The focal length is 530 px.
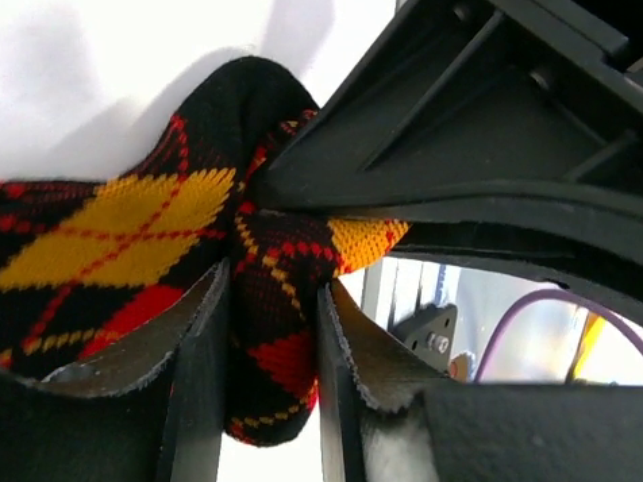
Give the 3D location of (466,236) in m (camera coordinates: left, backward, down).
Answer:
(-0.038, -0.139, -0.001)

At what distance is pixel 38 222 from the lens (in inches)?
4.50

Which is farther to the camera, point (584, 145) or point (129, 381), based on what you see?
point (584, 145)

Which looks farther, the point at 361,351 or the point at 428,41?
the point at 428,41

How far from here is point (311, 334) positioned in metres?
0.133

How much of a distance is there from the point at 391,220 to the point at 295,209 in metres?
0.025

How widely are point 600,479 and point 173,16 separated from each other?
0.466ft

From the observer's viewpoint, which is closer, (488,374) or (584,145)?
(584,145)

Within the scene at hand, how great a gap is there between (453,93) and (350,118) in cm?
2.9

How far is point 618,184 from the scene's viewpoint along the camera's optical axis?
104 millimetres

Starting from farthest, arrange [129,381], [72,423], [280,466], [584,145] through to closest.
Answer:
[280,466] > [584,145] > [129,381] > [72,423]

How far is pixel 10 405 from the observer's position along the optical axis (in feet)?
0.124

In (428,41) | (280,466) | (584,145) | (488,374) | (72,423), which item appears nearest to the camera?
(72,423)

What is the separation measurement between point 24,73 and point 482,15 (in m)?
0.106

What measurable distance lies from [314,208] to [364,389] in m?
0.074

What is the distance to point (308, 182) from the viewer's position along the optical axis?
0.140 metres

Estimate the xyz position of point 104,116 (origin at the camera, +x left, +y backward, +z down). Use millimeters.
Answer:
(55, -131, -32)

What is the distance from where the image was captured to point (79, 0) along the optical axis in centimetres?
11.8

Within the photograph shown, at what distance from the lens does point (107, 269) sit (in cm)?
12.6

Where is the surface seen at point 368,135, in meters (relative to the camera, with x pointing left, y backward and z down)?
(-0.012, -0.138, -0.028)

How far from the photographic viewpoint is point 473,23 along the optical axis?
129 millimetres

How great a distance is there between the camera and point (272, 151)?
0.155m

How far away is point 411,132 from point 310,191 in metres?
0.030
